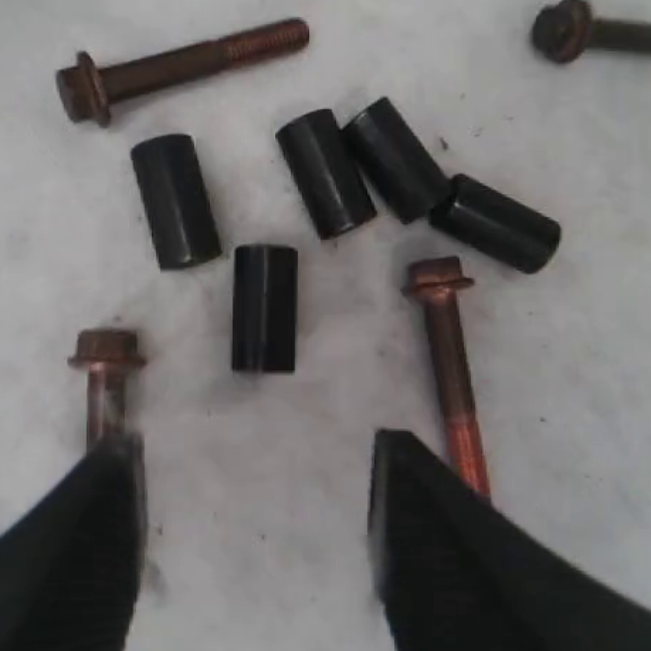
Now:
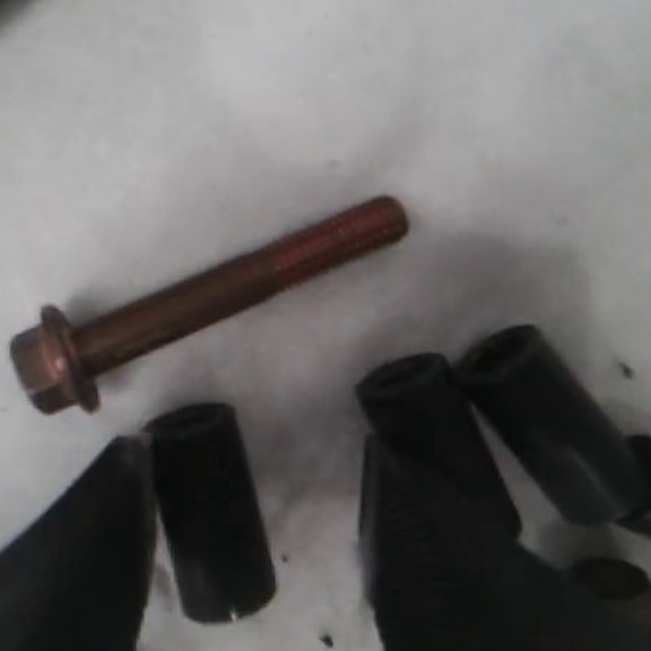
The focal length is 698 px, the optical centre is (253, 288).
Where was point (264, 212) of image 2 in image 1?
[218, 25]
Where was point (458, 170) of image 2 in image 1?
[338, 14]
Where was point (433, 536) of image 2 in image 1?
on the gripper
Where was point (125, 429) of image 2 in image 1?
[125, 154]
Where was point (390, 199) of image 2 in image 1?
[301, 21]
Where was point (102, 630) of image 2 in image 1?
on the gripper
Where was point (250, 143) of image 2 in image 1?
out of view
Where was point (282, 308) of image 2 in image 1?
[230, 86]
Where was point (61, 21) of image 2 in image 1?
out of view
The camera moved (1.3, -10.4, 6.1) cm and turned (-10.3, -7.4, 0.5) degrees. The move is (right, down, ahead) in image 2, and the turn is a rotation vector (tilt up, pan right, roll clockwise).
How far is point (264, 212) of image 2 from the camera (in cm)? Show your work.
In image 1: (218, 25)
Lens distortion: small
With the camera's turn undone = (218, 25) rotated by (10.3, 7.4, -0.5) degrees = (306, -131)
Shift in y = -131 − 212 = -343 px
Pixels from centre = -131 − 288 = -419 px
Depth = (focal length × move down − pixels from centre × move ahead) / shift = (698 × (-10.4) − (-419) × 6.1) / (-343) = (-7259.2 − (-2555.9)) / (-343) = -4703.3 / (-343) = 13.7 cm
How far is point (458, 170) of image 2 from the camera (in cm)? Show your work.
In image 1: (338, 14)
Lens distortion: small
With the camera's turn undone = (338, 14) rotated by (10.3, 7.4, -0.5) degrees = (441, -155)
Shift in y = -155 − 170 = -325 px
Pixels from centre = -155 − 288 = -443 px
Depth = (focal length × move down − pixels from centre × move ahead) / shift = (698 × (-10.4) − (-443) × 6.1) / (-325) = (-7259.2 − (-2702.3)) / (-325) = -4556.9 / (-325) = 14.0 cm
